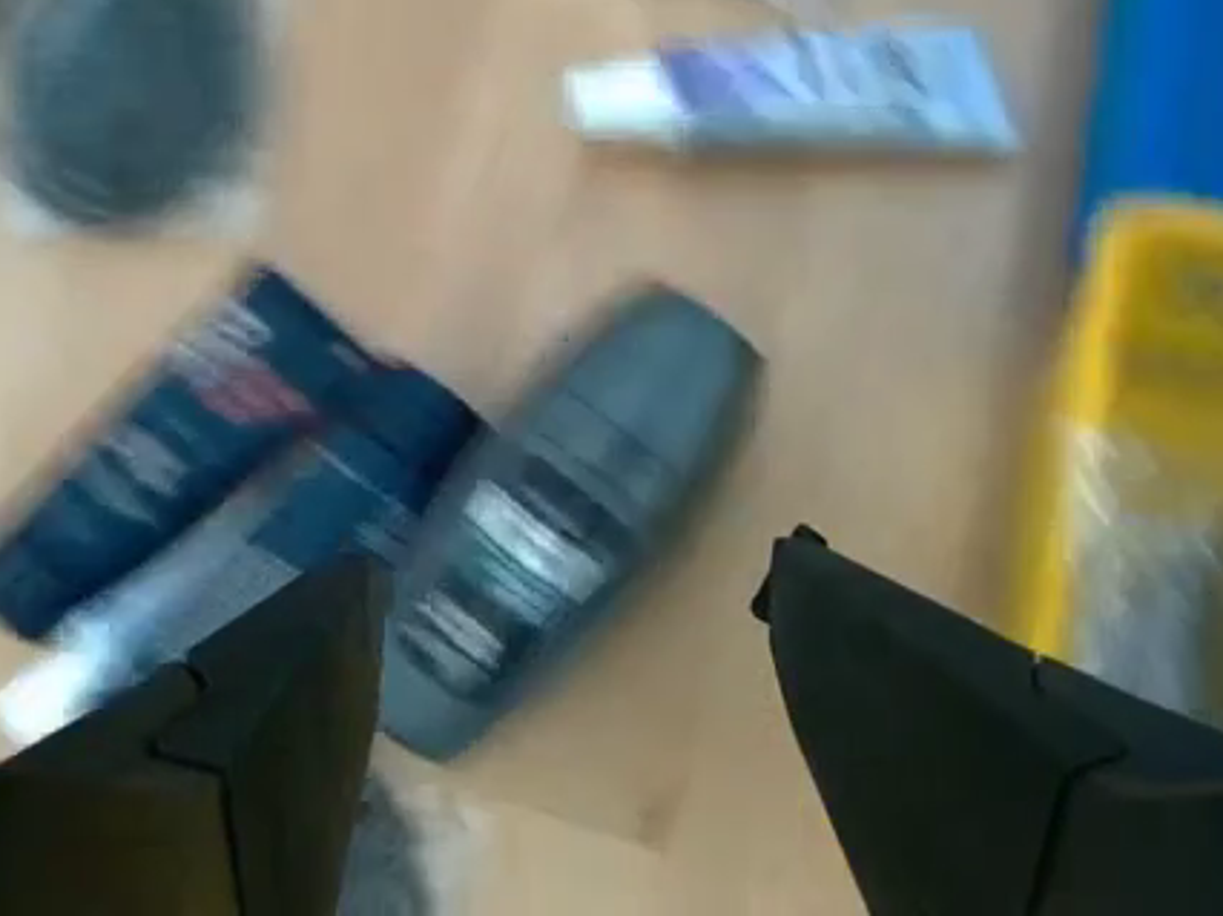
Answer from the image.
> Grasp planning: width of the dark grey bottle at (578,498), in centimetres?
roughly 4.0cm
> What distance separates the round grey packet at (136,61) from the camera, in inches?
roughly 10.1in
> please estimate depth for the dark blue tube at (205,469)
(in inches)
roughly 8.6in
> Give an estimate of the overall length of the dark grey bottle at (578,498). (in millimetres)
roughly 109mm
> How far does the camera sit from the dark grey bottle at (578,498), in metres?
roughly 0.178m
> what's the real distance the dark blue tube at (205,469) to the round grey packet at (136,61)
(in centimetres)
roughly 12.0cm
